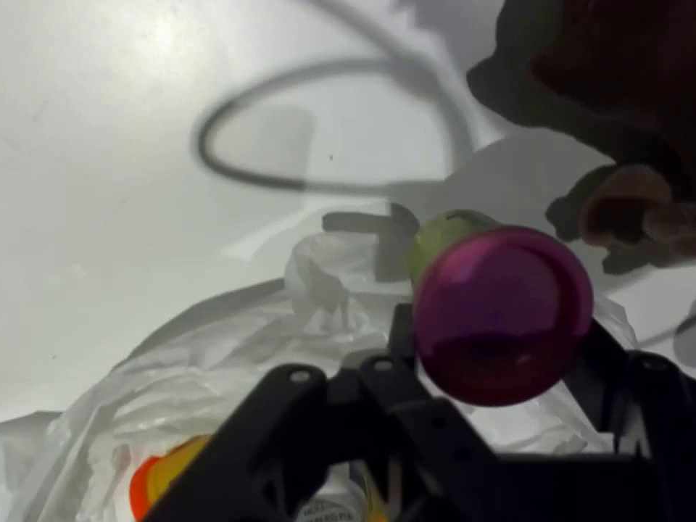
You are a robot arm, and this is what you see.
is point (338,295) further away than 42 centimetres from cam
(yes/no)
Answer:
no
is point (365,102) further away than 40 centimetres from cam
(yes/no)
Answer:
no
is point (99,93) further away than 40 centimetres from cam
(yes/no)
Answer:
no
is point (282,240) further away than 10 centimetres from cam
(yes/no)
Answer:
yes
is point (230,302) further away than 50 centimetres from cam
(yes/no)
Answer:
no
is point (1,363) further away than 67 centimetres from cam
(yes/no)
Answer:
no
